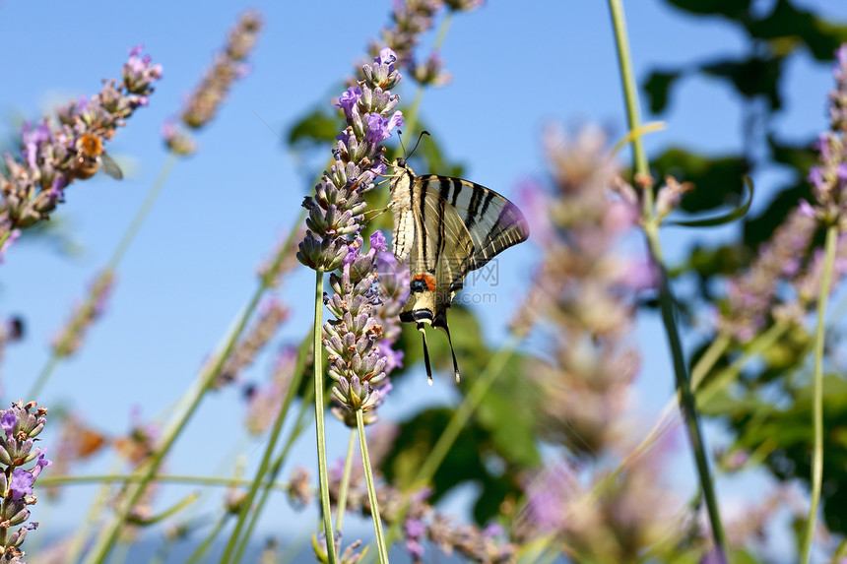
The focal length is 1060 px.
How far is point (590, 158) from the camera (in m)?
0.202
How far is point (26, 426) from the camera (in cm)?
26.5
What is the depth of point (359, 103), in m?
0.307
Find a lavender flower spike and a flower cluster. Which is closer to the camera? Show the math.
Lavender flower spike: at (351, 165), depth: about 30.1 cm
Flower cluster: at (589, 356), depth: about 19.7 cm
Comparison: 19.7 < 30.1
Closer to the camera: flower cluster
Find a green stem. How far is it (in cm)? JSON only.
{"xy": [686, 397], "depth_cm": 27.9}
